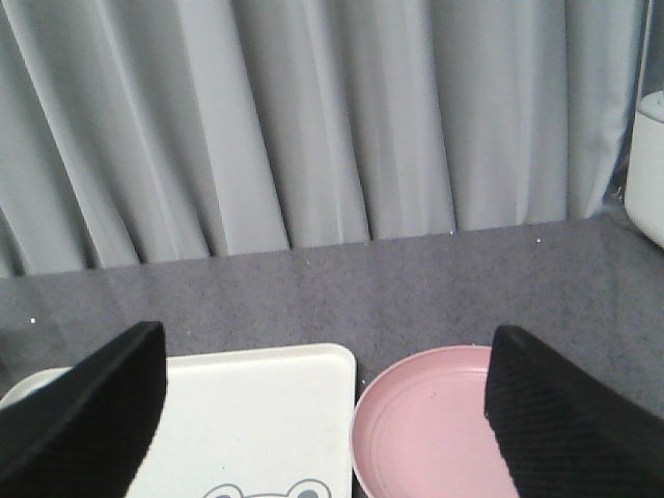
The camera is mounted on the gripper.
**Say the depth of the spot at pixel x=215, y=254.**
83.0 centimetres, roughly.

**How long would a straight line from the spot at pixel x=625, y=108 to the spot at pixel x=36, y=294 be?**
Best guess: 88.0 centimetres.

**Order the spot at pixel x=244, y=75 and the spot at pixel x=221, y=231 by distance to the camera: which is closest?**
That's the spot at pixel x=244, y=75.

